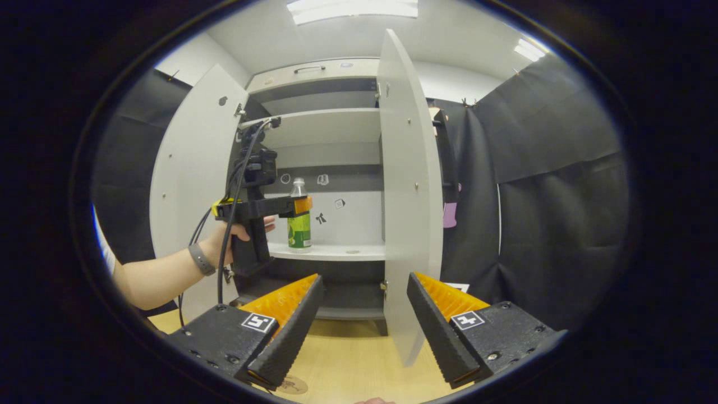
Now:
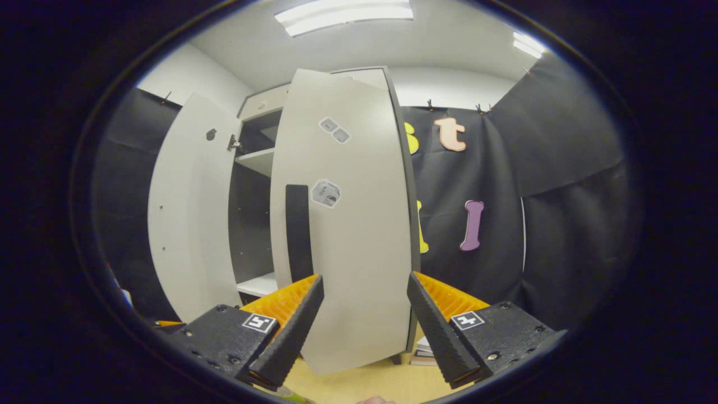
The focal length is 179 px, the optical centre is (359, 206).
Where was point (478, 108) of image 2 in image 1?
[463, 101]
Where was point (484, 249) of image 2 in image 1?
[460, 231]
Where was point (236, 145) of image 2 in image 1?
[242, 112]
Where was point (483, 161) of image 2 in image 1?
[464, 148]
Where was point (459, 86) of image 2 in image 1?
[449, 82]
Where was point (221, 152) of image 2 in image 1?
[228, 117]
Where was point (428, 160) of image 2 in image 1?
hidden
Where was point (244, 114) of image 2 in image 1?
[251, 88]
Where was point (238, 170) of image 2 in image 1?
[239, 135]
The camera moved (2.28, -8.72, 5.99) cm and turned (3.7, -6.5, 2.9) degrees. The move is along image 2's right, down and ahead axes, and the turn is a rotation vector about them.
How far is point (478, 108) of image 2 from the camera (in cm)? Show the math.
Same point in image 1: (463, 101)
Lens distortion: too large to triangulate
Depth by eye ≈ 85.0 cm
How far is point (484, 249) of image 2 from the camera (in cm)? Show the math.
Same point in image 1: (460, 231)
Lens distortion: too large to triangulate
Depth by eye ≈ 75.6 cm
